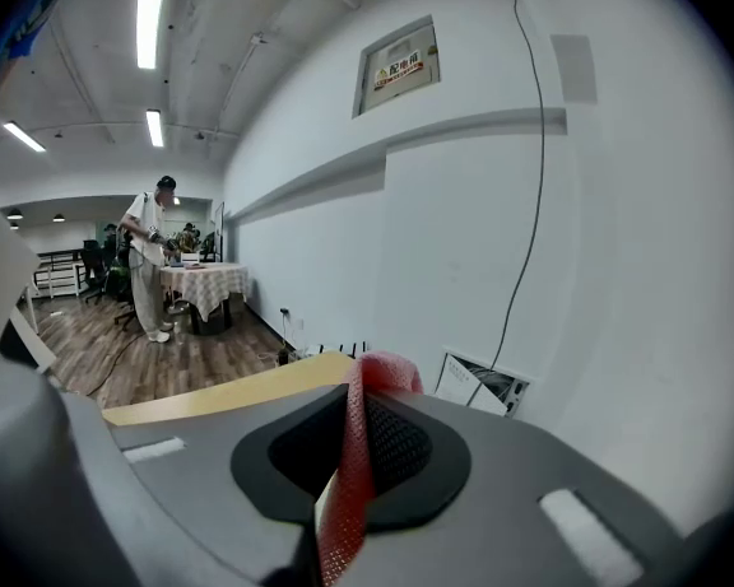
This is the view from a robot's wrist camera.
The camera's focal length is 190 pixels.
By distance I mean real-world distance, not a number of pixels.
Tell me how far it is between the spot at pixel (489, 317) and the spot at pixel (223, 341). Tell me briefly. They're about 224 centimeters apart.
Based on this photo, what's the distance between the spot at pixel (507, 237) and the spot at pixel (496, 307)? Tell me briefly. My estimate is 21 centimeters.
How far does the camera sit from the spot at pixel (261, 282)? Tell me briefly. The spot at pixel (261, 282) sits about 204 centimeters away.
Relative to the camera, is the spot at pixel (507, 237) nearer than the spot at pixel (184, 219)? yes
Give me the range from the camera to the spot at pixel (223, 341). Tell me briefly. Its depth is about 169 centimeters.
